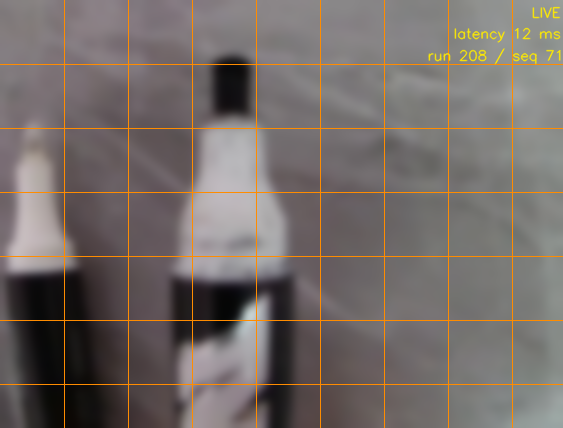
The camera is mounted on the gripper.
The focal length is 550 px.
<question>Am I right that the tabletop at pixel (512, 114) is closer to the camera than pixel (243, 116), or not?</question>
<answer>no</answer>
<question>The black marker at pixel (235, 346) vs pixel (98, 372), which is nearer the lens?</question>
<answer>the black marker at pixel (235, 346)</answer>
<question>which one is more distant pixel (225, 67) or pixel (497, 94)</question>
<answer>pixel (497, 94)</answer>
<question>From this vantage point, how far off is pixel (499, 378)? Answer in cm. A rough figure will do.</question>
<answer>9 centimeters</answer>
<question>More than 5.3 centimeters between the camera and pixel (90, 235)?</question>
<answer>yes</answer>
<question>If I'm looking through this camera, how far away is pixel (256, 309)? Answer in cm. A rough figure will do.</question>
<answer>6 centimeters</answer>
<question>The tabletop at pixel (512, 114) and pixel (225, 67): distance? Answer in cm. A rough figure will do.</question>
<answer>6 centimeters</answer>
